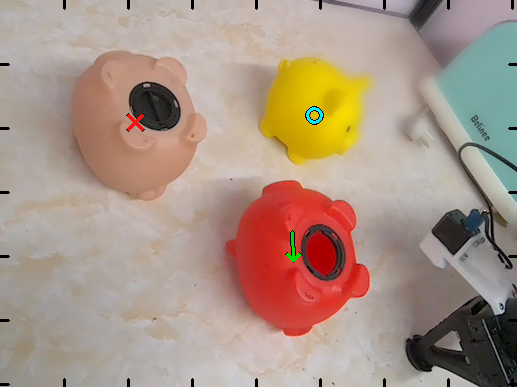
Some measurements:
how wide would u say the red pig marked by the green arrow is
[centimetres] 11.3
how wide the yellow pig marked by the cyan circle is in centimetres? 10.9
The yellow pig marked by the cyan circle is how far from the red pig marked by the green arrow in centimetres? 19.1
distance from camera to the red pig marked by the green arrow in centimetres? 33.0
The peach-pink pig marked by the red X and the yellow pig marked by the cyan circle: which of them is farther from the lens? yellow pig
